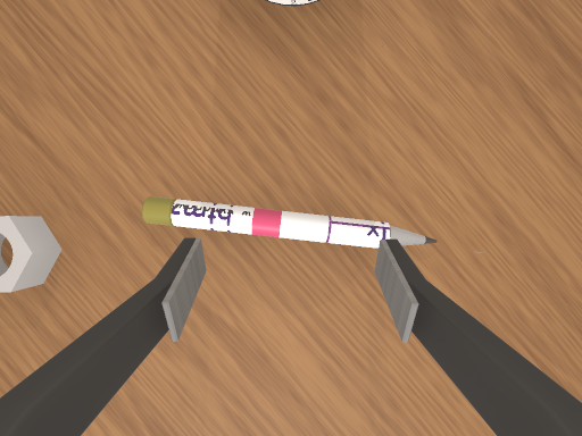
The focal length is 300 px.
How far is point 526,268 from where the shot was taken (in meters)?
0.15

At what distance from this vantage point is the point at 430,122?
0.15 meters

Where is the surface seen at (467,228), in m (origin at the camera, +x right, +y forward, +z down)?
(0.087, 0.146, 0.005)

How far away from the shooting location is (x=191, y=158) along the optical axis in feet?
0.47

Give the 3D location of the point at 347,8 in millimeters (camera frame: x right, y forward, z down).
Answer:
(28, 146, -103)

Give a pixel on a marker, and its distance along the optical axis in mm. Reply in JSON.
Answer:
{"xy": [274, 223], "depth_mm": 131}

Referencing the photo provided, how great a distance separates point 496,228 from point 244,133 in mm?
132

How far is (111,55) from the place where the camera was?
143 mm

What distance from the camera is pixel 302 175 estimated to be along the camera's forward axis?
0.474 ft

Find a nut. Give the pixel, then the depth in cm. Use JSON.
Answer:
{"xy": [27, 252], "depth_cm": 12.5}

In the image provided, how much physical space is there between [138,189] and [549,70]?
0.21m

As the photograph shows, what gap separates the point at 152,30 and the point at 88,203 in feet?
0.29

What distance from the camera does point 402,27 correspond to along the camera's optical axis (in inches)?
5.76

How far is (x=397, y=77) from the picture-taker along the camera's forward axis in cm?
14.6

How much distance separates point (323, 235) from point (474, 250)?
0.08m

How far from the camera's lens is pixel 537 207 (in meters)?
0.15
